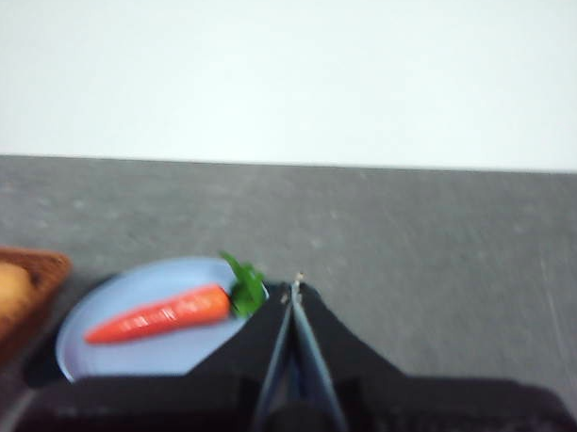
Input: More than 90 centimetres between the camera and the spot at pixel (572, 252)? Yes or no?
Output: No.
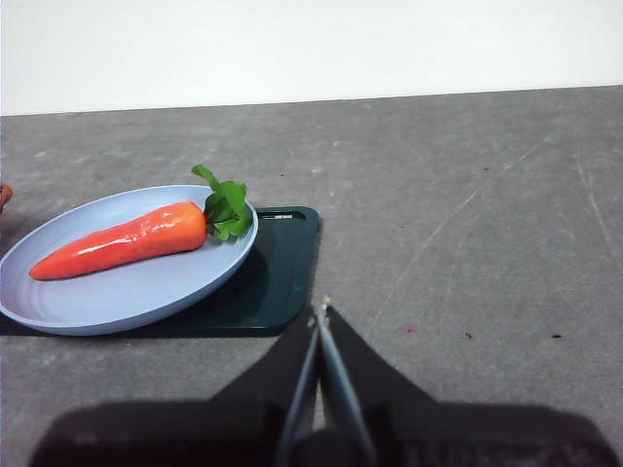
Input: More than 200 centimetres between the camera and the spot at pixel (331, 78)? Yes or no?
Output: No.
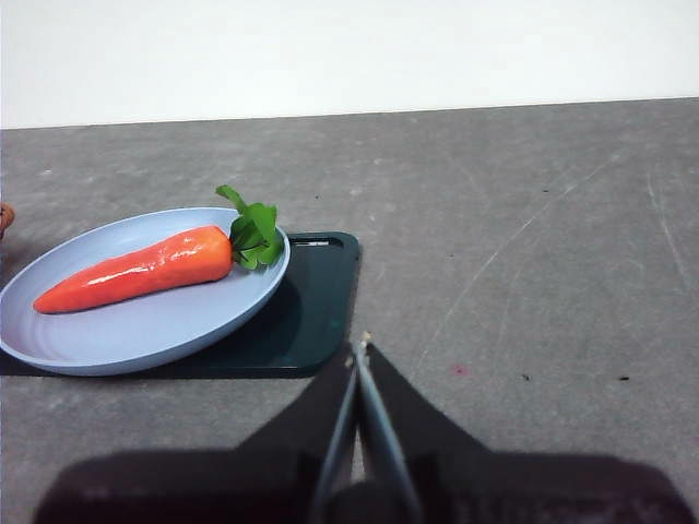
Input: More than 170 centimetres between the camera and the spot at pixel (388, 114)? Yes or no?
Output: No.
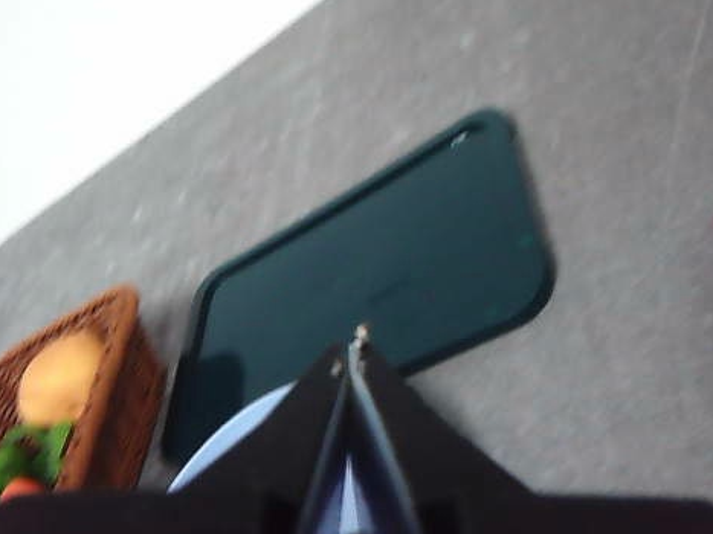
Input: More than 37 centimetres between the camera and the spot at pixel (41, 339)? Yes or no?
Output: Yes.
